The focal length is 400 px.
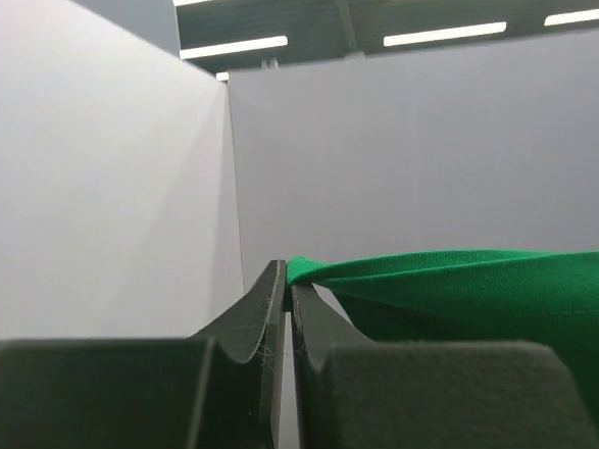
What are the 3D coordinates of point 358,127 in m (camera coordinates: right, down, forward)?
(0.113, -0.187, 0.771)

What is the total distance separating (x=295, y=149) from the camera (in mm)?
788

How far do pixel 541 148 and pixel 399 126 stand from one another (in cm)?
25.9

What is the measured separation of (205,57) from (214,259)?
3.364 meters

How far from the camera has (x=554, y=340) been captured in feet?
0.418

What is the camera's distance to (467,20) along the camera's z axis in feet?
11.079

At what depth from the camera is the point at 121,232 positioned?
459mm

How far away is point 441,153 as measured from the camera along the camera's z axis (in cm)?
75.8

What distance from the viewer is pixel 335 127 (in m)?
0.775

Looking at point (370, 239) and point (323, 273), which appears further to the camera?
point (370, 239)

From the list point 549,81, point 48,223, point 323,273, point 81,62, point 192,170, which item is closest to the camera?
point 323,273

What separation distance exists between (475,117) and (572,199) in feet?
0.763

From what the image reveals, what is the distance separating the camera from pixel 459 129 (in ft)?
2.459

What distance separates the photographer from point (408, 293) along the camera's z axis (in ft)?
0.422

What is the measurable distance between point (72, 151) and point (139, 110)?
0.133 metres

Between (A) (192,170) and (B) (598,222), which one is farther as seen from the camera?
(B) (598,222)

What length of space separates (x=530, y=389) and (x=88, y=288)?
44.2cm

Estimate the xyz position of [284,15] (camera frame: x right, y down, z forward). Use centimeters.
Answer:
(-12.6, -171.2, 325.6)

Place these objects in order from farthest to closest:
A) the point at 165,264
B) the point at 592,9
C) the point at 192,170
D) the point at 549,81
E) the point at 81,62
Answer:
the point at 592,9, the point at 549,81, the point at 192,170, the point at 165,264, the point at 81,62

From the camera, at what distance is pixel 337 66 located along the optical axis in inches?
30.07

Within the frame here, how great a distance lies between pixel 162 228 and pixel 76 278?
17.1cm

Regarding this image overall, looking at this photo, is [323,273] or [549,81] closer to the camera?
[323,273]

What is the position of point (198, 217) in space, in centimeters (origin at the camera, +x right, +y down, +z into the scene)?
(-16.7, -1.1, 65.8)
